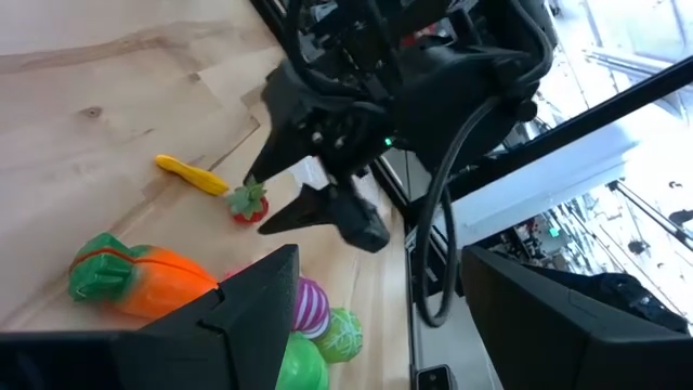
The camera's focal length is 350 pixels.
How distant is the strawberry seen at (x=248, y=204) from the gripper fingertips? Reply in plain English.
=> The distance separating the strawberry seen at (x=248, y=204) from the fingertips is 229 mm.
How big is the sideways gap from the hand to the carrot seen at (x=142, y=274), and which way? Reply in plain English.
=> I need to move sideways to line up with the carrot seen at (x=142, y=274), and the move is 123 mm to the left.
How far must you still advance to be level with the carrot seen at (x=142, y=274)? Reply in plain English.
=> The carrot seen at (x=142, y=274) lies ahead of the gripper tips, along the gripper axis, by 66 mm.
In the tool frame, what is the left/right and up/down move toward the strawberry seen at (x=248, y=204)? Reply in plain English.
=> The in-plane displacement from the gripper axis to the strawberry seen at (x=248, y=204) amounts to 102 mm to the left and 57 mm down.
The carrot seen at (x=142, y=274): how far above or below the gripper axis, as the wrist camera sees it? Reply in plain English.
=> The up/down offset of the carrot seen at (x=142, y=274) from the tool axis, in the gripper frame, is 48 mm down.
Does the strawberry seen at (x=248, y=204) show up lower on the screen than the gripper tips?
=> No.
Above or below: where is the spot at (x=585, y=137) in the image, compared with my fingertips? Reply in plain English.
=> In the image, the spot at (x=585, y=137) is above the fingertips.
